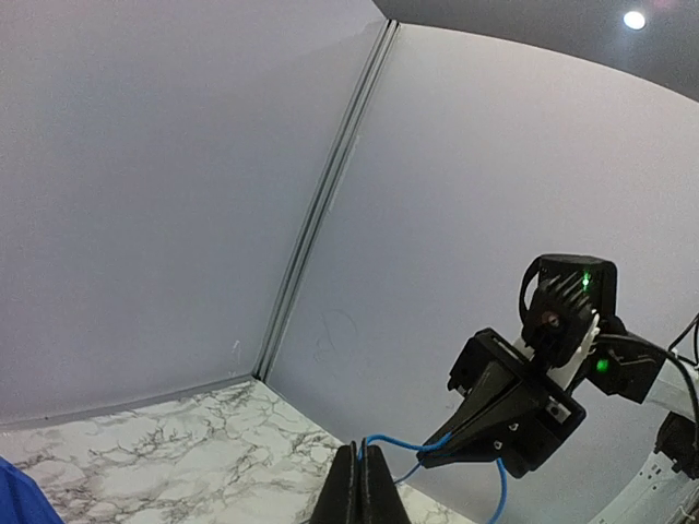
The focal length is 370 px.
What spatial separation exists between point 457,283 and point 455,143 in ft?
0.92

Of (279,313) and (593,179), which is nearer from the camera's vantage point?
(593,179)

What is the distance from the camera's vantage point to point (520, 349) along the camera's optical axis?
244 millimetres

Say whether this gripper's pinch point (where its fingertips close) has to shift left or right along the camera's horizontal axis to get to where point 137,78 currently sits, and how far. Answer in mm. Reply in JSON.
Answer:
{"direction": "left", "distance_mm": 302}

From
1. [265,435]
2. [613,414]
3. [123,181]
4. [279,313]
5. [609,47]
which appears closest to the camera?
[123,181]

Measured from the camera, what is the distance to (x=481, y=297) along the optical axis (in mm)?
670

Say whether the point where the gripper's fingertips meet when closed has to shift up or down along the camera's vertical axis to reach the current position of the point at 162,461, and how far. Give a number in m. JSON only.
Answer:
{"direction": "down", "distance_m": 0.254}

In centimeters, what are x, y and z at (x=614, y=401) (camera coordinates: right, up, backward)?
(46.9, -23.9, -52.9)

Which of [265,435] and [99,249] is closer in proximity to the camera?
[99,249]

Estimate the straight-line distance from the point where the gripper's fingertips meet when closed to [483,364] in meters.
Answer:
0.17

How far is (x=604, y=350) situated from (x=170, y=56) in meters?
0.63

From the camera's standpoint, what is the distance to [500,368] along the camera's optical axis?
0.23 m

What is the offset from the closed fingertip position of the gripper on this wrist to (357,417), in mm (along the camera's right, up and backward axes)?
(2, -279, -692)

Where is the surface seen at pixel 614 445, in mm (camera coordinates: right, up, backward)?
(484, -330, -520)

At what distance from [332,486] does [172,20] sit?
1.880ft

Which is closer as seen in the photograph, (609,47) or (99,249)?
(99,249)

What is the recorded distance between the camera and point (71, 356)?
458 mm

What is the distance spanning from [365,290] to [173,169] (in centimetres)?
45.7

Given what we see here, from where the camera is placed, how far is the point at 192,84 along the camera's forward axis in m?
0.47

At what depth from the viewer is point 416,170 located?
740 millimetres

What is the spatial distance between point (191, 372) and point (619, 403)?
2.782 feet

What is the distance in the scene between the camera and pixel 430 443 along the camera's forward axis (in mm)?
191

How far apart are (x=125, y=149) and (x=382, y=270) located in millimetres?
538

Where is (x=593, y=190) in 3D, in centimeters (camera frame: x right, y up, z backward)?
(43.4, 14.5, -56.9)

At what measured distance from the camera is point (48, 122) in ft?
1.06

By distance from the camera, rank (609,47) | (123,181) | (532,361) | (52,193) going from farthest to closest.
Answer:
(609,47), (123,181), (52,193), (532,361)

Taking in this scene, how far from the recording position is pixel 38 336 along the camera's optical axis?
40.0 cm
